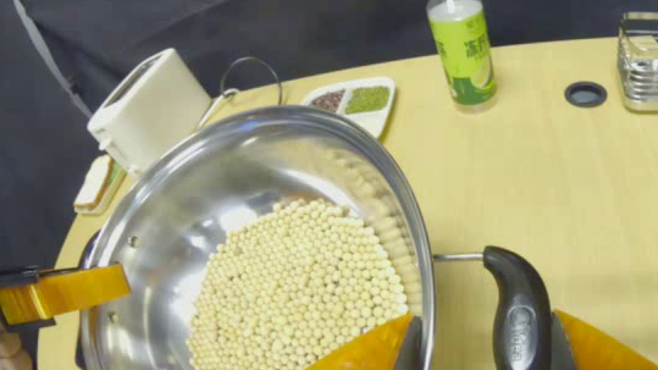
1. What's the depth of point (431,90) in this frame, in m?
0.545 m
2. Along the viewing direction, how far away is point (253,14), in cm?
74.9 cm
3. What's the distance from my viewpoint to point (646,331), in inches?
8.4 in
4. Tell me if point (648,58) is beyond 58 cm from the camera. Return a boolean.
false
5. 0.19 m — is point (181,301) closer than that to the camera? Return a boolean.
false
